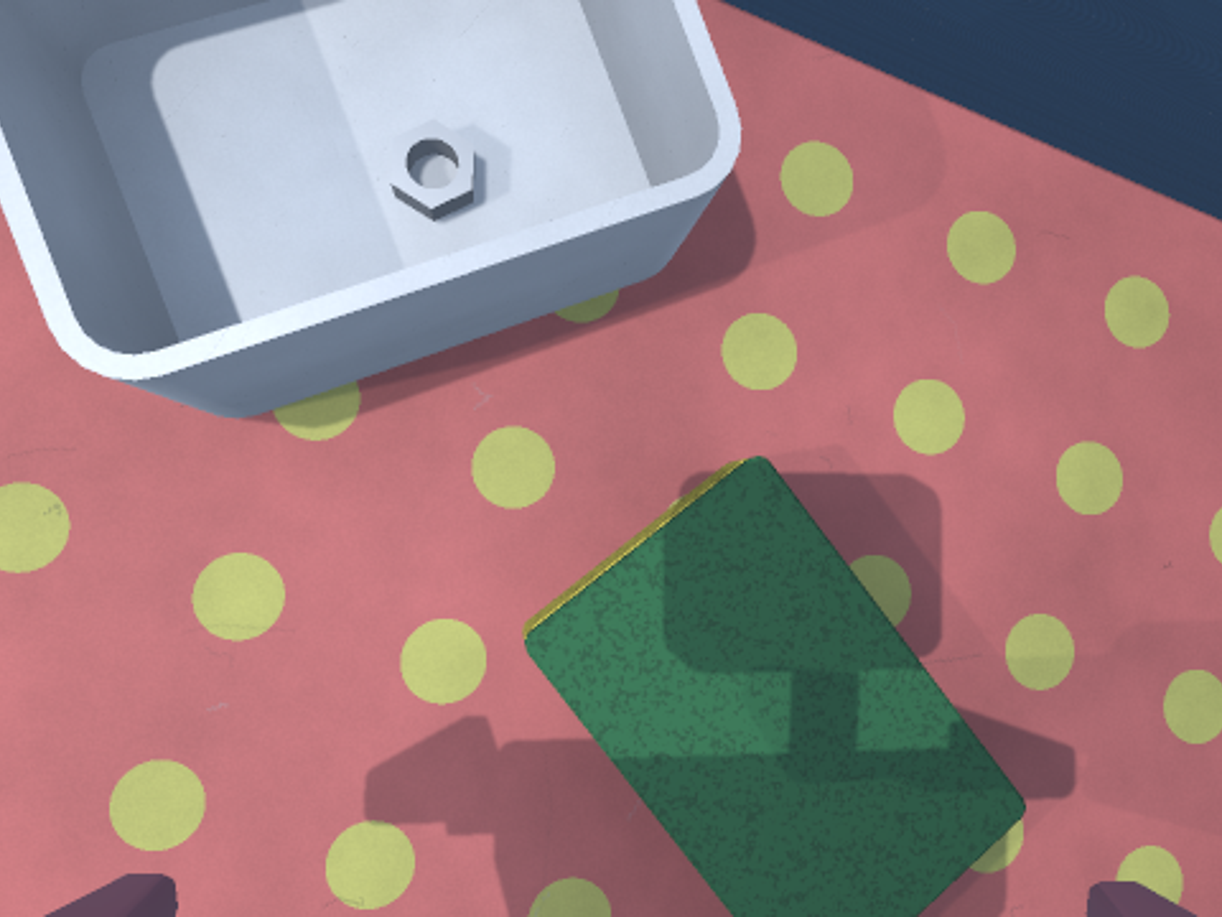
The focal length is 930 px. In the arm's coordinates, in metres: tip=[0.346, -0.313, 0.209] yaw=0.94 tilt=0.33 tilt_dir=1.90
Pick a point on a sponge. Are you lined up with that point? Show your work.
Sponge: pixel (772, 709)
Going straight down, the gripper lands at: (557, 691)
Offset right in the image ≈ 0.048 m
Offset up in the image ≈ -0.001 m
Image right, in the arm's axes = (cos(yaw), sin(yaw)) = (cos(0.94), sin(0.94)) = (0.590, 0.808)
Image up, in the arm's axes = (-sin(yaw), cos(yaw)) = (-0.808, 0.590)
Move = offset right × image right + offset up × image up = 0.048 × (0.590, 0.808) + (-0.001) × (-0.808, 0.590) = (0.029, 0.038) m
New position = tip + move = (0.346, -0.313) + (0.029, 0.038) = (0.375, -0.275) m
Length of the move = √(0.029² + 0.038²) = 0.048 m
Lined up (within 0.02 m)? 0.048 ≥ 0.02, so no
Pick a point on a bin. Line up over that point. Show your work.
Bin: pixel (288, 171)
Going straight down, the gripper lands at: (557, 691)
Offset right in the image ≈ -0.067 m
Offset up in the image ≈ 0.128 m
Image right, in the arm's axes = (cos(yaw), sin(yaw)) = (cos(0.94), sin(0.94)) = (0.590, 0.808)
Image up, in the arm's axes = (-sin(yaw), cos(yaw)) = (-0.808, 0.590)
Move = offset right × image right + offset up × image up = -0.067 × (0.590, 0.808) + 0.128 × (-0.808, 0.590) = (-0.143, 0.021) m
New position = tip + move = (0.346, -0.313) + (-0.143, 0.021) = (0.203, -0.292) m
Length of the move = √((-0.143)² + 0.021²) = 0.145 m
Lined up already (within 0.02 m)? 0.145 ≥ 0.02, so no
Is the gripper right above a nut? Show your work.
Nut: pixel (431, 143)
Going straight down, the gripper lands at: (557, 691)
Offset right in the image ≈ -0.032 m
Offset up in the image ≈ 0.135 m
Image right, in the arm's axes = (cos(yaw), sin(yaw)) = (cos(0.94), sin(0.94)) = (0.590, 0.808)
Image up, in the arm's axes = (-sin(yaw), cos(yaw)) = (-0.808, 0.590)
Move = offset right × image right + offset up × image up = -0.032 × (0.590, 0.808) + 0.135 × (-0.808, 0.590) = (-0.128, 0.054) m
New position = tip + move = (0.346, -0.313) + (-0.128, 0.054) = (0.218, -0.259) m
Length of the move = √((-0.128)² + 0.054²) = 0.139 m
Lined up (within 0.02 m)? 0.139 ≥ 0.02, so no
